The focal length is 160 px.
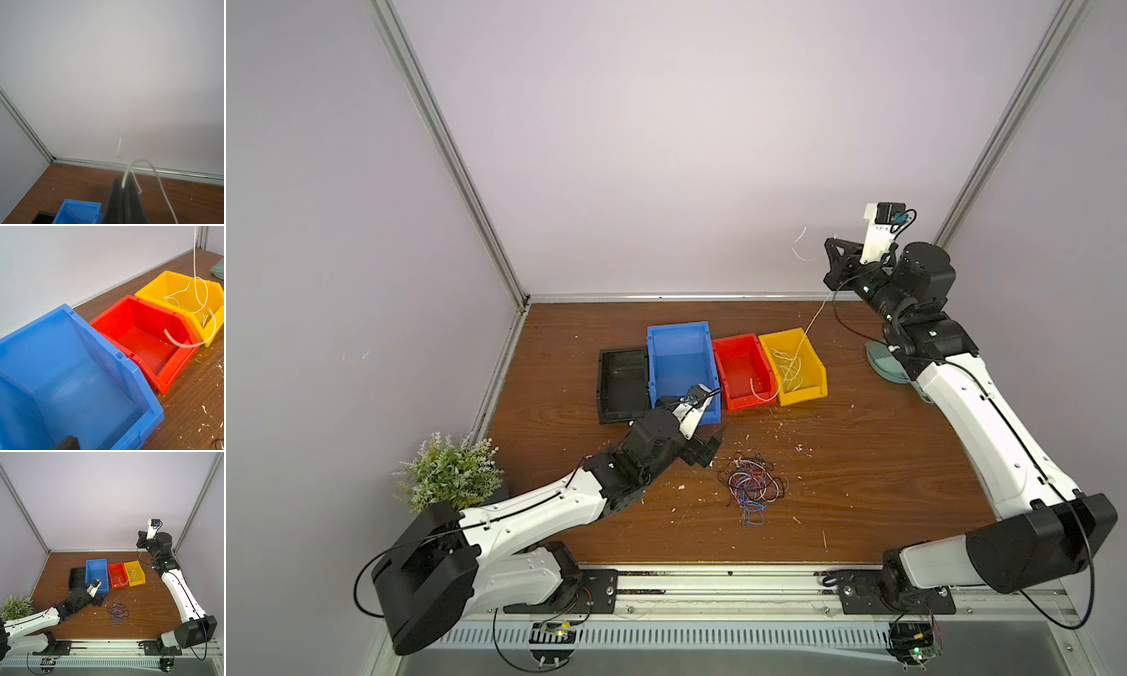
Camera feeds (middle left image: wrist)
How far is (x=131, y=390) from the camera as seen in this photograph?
239mm

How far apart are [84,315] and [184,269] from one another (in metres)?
0.38

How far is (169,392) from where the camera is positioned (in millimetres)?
264

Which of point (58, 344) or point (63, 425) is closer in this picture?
point (63, 425)

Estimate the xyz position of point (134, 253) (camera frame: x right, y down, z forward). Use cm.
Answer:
(8.3, -27.5, 58.2)

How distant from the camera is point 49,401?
0.33 meters

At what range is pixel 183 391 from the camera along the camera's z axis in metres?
0.26

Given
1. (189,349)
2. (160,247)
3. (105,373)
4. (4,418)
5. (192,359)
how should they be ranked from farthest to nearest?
(160,247) → (105,373) → (192,359) → (189,349) → (4,418)

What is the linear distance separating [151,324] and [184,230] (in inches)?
19.39

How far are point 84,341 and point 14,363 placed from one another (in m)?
0.12

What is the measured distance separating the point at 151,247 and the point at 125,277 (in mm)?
140

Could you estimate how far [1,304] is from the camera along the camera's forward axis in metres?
0.51

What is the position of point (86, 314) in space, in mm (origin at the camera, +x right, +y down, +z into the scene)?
(-66, -60, 499)

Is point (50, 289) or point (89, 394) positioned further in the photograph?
point (50, 289)

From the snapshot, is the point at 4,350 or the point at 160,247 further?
the point at 160,247

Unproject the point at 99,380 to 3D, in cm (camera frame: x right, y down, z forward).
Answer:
(-2.2, 7.9, 32.6)

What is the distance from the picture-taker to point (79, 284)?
56.6 centimetres

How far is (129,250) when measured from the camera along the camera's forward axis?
1.869ft

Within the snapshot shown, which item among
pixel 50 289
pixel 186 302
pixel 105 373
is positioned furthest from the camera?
pixel 50 289

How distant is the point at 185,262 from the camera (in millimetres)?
587

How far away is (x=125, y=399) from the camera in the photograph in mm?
281

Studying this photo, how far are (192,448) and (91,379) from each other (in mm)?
211

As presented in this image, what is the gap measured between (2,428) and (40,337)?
155mm
